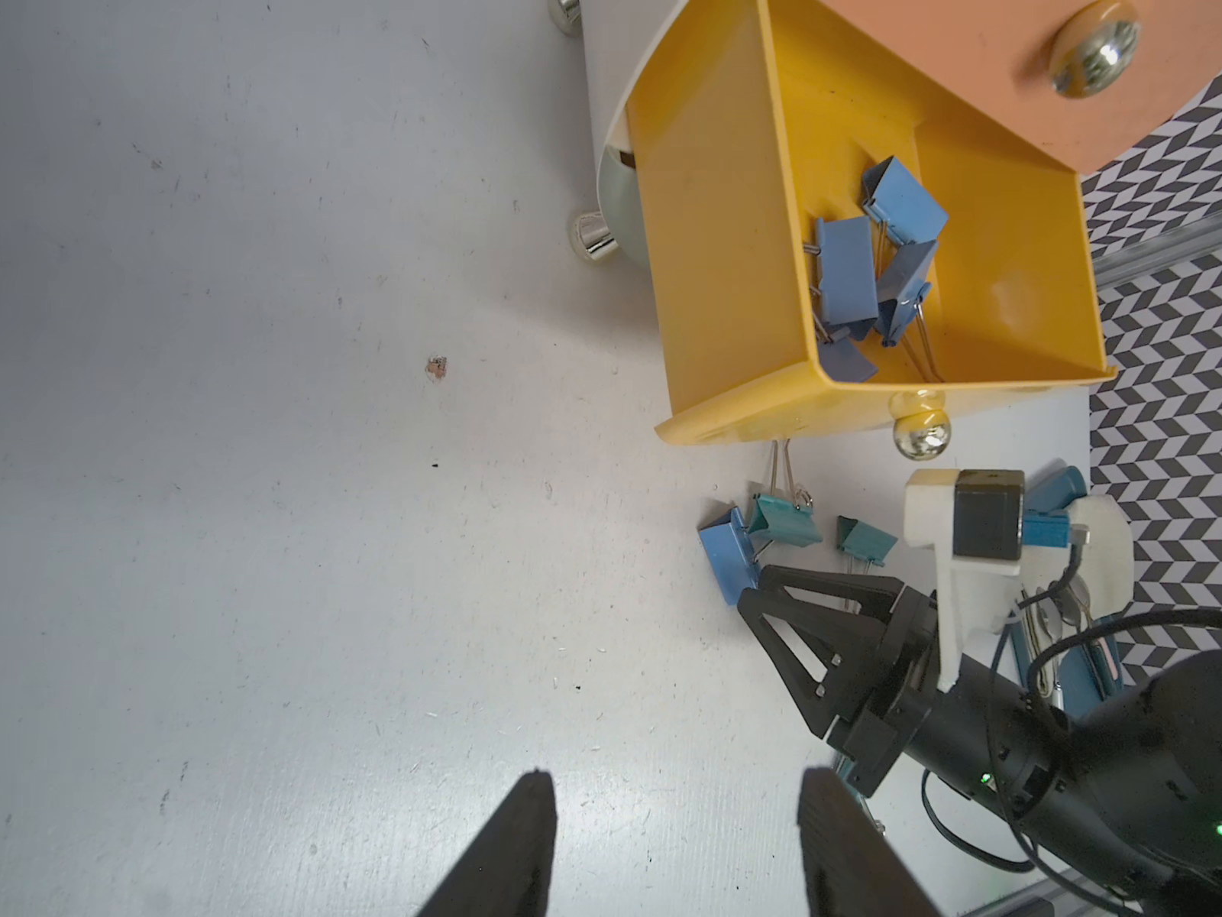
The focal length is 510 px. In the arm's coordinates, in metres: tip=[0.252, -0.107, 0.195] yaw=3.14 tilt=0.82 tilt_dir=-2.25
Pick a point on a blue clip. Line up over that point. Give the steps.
Blue clip: pixel (902, 205)
Where the gripper would land: (441, 650)
Offset right in the image: about 0.194 m
Offset up in the image: about 0.213 m
Image right, in the arm's axes = (cos(yaw), sin(yaw)) = (cos(3.14), sin(3.14)) = (-1.000, 0.002)
Image up, in the arm's axes = (-sin(yaw), cos(yaw)) = (-0.002, -1.000)
Move = offset right * image right + offset up * image up = 0.194 * (-1.000, 0.002) + 0.213 * (-0.002, -1.000) = (-0.194, -0.213) m
Target = tip + move = (0.252, -0.107) + (-0.194, -0.213) = (0.058, -0.320) m
Length of the move = sqrt((-0.194)^2 + (-0.213)^2) = 0.288 m
Lined up before moving (within 0.02 m)? 0.288 >= 0.02, so no
